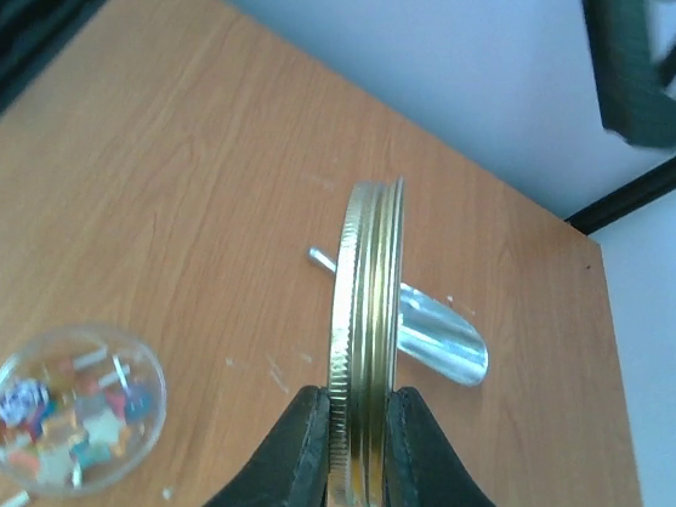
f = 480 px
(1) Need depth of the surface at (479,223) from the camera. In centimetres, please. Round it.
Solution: Estimated at 58 cm.
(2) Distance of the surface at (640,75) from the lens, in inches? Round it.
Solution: The depth is 5 in.
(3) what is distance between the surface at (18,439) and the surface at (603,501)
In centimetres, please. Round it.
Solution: They're about 53 cm apart.
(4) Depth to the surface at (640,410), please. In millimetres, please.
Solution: Depth: 564 mm.
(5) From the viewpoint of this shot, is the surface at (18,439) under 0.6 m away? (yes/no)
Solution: Yes.
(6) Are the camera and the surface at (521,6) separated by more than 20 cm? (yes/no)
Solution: Yes.
